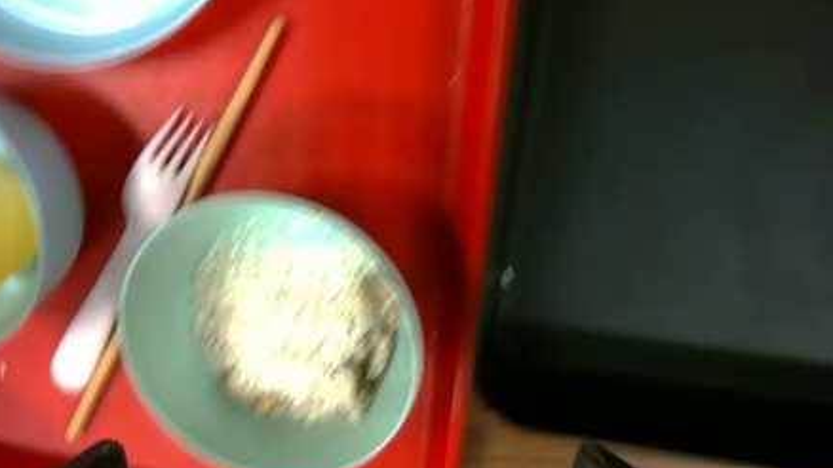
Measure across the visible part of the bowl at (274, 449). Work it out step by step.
Physical size ≈ 12.3 cm
Edges: (161, 226), (383, 448)
Apparent size = √((383 - 161)² + (448 - 226)²) = 314 px
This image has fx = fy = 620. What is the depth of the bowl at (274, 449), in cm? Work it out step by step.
Distance = focal length · physical size / apparent size = 620 · 12.3 / 314 = 24.3 cm
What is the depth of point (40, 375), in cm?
32.1
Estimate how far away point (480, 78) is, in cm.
22.5
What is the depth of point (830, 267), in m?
0.23
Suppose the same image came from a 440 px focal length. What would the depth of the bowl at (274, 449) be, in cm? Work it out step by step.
Distance = focal length · physical size / apparent size = 440 · 12.3 / 314 = 17.2 cm
